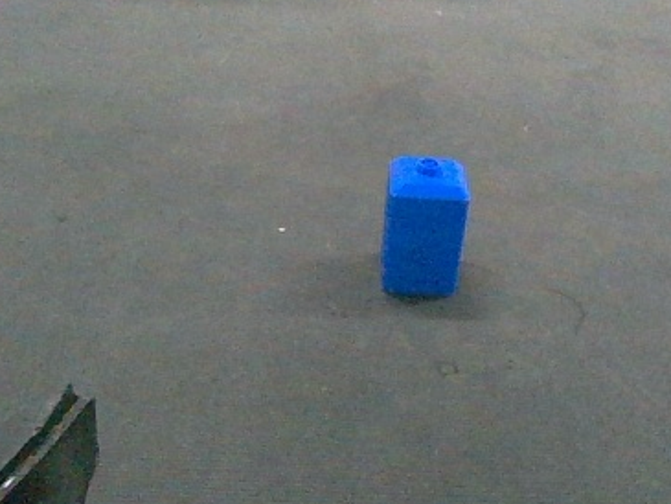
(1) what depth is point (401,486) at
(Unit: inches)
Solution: 13.3in
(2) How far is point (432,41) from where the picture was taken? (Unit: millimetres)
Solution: 906mm
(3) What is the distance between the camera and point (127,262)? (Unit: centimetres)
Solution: 47.4cm
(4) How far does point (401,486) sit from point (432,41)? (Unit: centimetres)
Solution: 68.2cm
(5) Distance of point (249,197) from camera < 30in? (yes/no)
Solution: yes
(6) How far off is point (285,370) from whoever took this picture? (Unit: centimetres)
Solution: 39.5cm
